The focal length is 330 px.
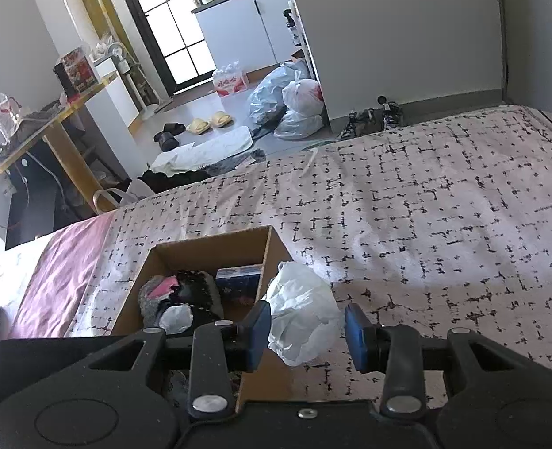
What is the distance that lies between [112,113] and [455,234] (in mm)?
1852

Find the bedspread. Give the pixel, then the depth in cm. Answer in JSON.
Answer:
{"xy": [454, 212], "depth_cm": 36.8}

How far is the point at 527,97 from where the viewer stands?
3.521 feet

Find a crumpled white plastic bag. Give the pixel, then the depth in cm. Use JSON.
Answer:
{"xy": [303, 319], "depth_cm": 13.4}

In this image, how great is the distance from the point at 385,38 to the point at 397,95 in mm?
288

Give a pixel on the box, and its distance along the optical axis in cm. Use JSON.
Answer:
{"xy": [206, 248], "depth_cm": 34.5}

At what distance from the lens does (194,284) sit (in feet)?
1.04

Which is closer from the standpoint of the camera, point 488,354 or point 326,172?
point 488,354

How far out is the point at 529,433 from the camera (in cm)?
3.6

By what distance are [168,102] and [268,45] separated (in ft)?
3.96

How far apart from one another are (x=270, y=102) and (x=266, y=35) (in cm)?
107.8

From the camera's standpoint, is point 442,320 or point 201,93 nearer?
point 442,320

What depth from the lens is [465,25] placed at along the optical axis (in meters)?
1.09

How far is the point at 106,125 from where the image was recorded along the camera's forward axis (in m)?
1.59

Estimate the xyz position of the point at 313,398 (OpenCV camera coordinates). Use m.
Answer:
(0.031, 0.153, 0.261)

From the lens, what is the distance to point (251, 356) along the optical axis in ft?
0.29

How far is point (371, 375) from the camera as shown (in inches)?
10.16

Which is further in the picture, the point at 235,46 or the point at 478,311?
the point at 235,46

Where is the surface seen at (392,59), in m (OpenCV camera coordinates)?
(0.500, -0.737, 1.263)

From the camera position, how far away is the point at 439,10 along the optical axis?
107.3cm
